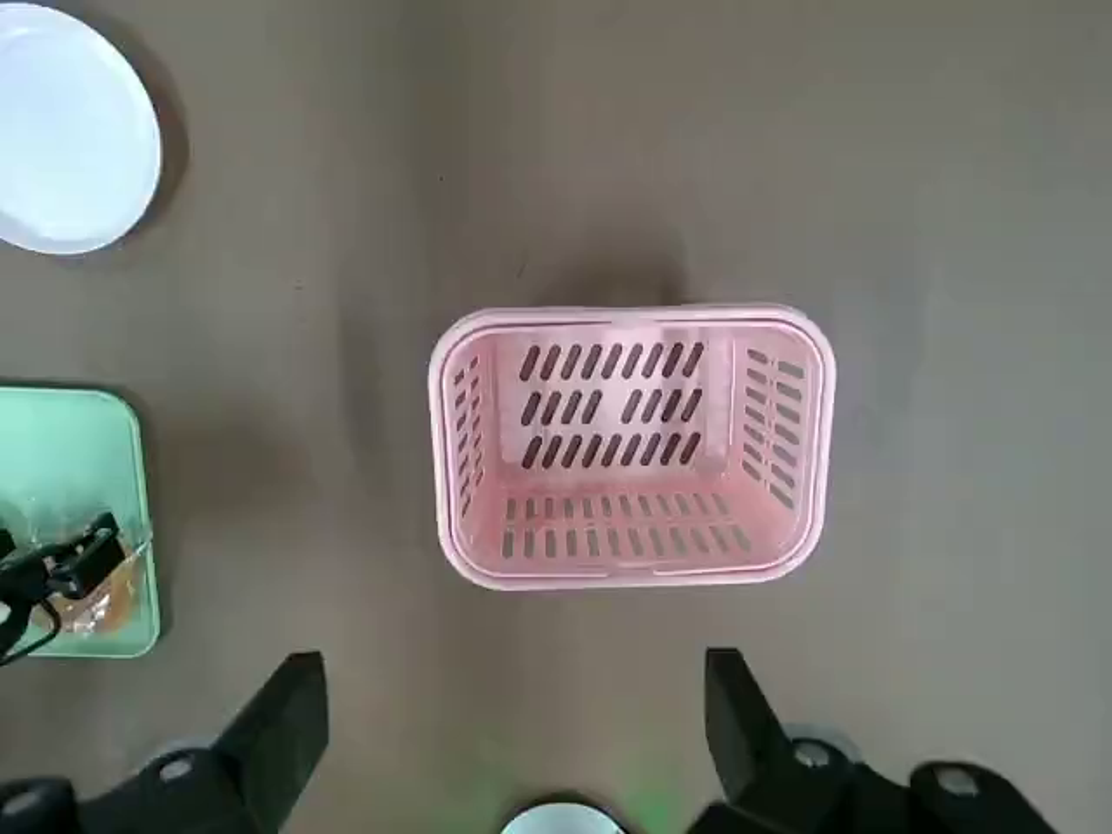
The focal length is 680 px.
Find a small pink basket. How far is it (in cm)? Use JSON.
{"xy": [619, 447], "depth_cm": 62.0}
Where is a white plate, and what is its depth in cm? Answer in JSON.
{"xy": [79, 122], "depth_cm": 54.0}
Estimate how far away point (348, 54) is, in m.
0.54
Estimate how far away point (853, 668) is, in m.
0.68
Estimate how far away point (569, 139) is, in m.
0.55
